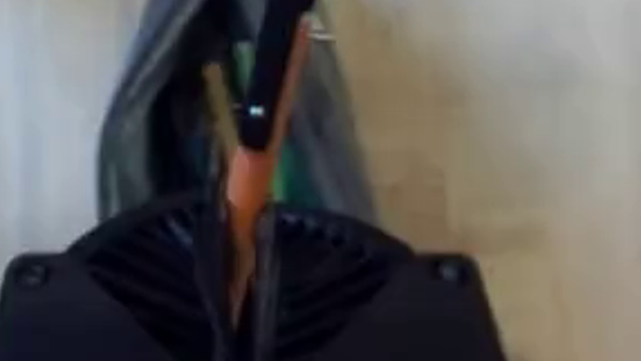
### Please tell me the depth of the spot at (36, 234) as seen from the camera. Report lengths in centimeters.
38.8 centimeters

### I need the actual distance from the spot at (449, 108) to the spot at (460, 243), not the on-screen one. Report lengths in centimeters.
6.7 centimeters

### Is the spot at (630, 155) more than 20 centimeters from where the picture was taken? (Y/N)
Y

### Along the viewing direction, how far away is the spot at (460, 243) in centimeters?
40.1 centimeters

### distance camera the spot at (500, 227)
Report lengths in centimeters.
40.4 centimeters

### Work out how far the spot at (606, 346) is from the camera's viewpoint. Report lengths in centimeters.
39.6 centimeters

